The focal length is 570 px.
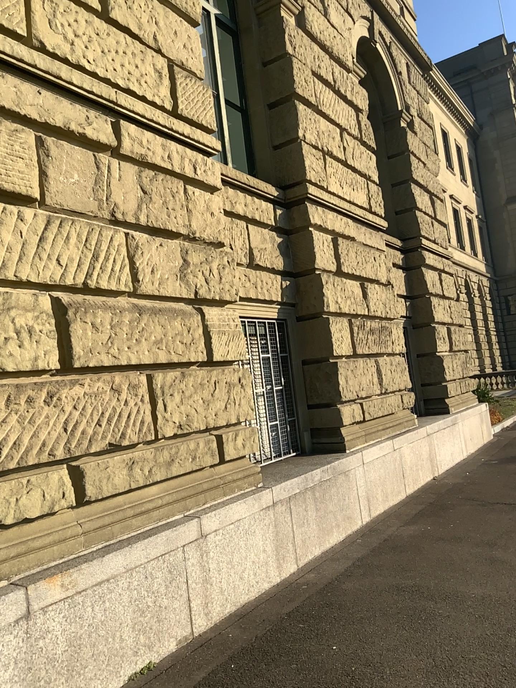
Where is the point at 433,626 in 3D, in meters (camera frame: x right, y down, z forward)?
(1.06, 1.75, 3.46)

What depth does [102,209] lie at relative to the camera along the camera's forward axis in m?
3.82

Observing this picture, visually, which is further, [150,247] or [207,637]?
[150,247]

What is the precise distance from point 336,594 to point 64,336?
8.48ft

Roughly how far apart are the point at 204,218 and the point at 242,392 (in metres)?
1.52

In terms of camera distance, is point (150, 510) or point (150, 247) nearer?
point (150, 510)

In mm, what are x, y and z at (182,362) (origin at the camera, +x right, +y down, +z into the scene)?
(-541, 192, 4180)

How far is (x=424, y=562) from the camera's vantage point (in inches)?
173

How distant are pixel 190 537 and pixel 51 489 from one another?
42.1 inches

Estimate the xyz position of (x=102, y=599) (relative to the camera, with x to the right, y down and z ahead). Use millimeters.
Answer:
(-841, 1429, 3109)

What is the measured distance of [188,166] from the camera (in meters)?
4.76

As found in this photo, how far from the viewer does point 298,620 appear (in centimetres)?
370

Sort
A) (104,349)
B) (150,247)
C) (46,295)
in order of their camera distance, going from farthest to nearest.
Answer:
(150,247) → (104,349) → (46,295)

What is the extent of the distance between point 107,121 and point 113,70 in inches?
16.1

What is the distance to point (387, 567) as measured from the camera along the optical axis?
4.39 m

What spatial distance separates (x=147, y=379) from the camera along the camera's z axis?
3854 millimetres

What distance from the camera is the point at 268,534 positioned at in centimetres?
447

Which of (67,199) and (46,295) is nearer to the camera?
(46,295)

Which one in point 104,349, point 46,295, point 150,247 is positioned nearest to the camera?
point 46,295

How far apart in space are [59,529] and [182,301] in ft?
6.09

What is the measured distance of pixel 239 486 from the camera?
14.8 ft

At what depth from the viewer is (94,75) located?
390cm

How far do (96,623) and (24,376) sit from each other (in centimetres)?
138
